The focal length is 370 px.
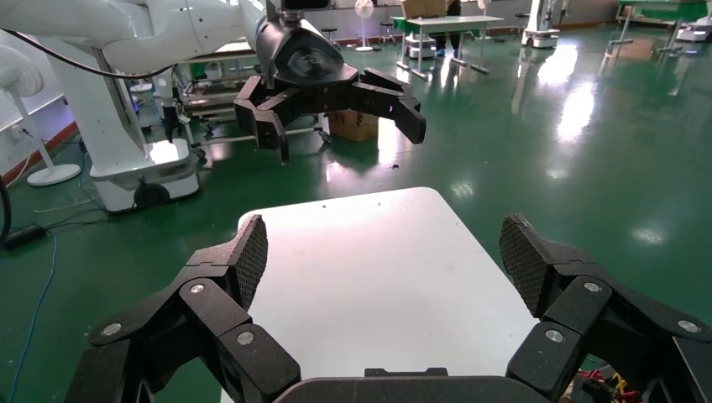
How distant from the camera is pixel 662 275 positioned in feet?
5.70

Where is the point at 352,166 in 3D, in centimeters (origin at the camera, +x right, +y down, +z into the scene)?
(-5.3, -28.9, 274.1)

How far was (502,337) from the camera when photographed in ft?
2.14

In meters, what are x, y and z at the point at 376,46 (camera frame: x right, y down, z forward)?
(0.318, -2.924, 6.725)

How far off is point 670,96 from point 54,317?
550.5 cm

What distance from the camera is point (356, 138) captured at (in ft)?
10.21

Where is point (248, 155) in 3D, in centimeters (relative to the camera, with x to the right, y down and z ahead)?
(-88.9, -40.0, 295.2)

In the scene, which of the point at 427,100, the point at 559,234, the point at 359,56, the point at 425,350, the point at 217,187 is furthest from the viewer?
the point at 359,56

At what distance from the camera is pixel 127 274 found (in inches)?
71.93

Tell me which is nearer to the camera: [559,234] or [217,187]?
[559,234]

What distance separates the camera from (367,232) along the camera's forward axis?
92.9 centimetres

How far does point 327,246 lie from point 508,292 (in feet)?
1.37

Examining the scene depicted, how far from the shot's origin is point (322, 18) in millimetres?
6359

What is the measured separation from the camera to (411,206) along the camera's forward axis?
102.6cm

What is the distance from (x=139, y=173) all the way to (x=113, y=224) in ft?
1.15

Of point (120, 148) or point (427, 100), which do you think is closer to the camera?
point (120, 148)

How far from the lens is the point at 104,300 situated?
5.510 ft

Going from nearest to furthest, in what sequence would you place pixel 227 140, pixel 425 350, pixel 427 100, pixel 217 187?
pixel 425 350 < pixel 217 187 < pixel 227 140 < pixel 427 100

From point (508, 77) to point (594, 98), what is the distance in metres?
1.11

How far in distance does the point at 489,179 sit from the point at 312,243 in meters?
1.96

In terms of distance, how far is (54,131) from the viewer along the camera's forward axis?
3.29 meters

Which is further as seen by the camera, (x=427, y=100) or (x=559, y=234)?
(x=427, y=100)

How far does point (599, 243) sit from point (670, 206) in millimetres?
692
